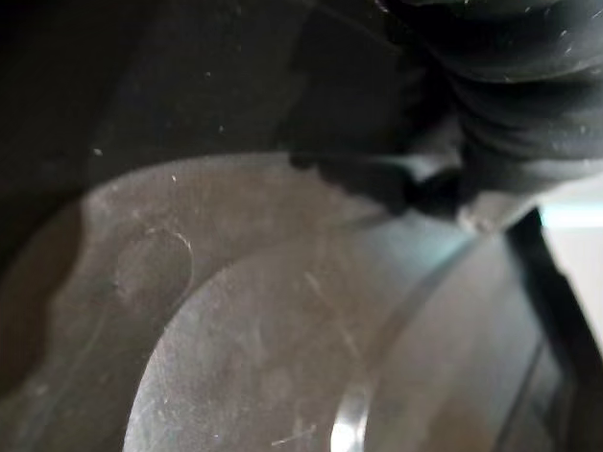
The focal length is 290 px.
**Checking: how far is the spot at (160,276) from my camera right now (mm)? Just the number.**
90

**What distance separates the spot at (119,280) from the camera (mm)? Just the number.**
85

**For this image, determine the depth of the spot at (115,432). (in mm) Just the number.**
83

